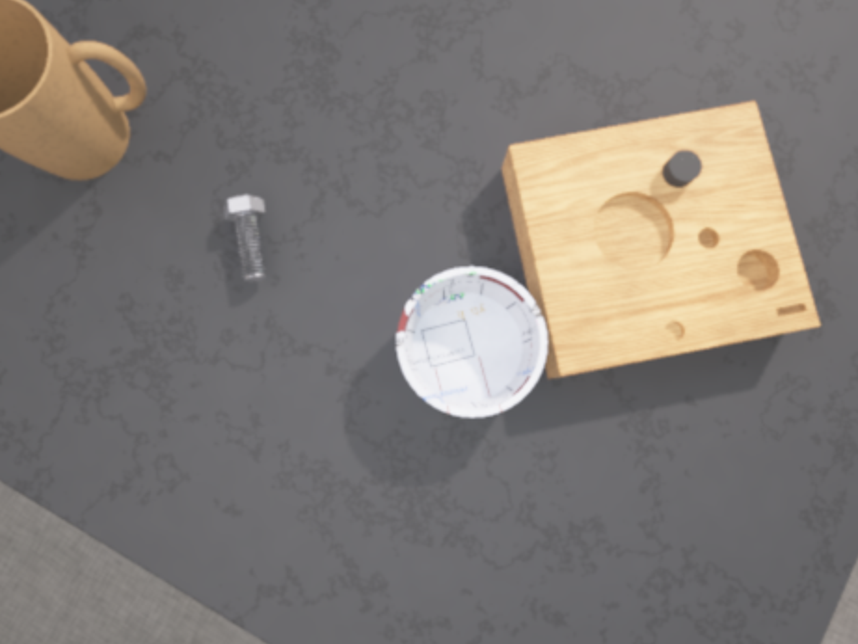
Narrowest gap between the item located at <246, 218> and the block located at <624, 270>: 0.178 m
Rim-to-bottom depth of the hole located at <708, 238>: 0.009 m
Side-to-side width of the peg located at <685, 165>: 0.022 m
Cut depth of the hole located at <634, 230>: 0.009 m
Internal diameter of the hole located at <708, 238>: 0.015 m
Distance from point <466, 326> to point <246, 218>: 0.175 m
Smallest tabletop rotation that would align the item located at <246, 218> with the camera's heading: 15°
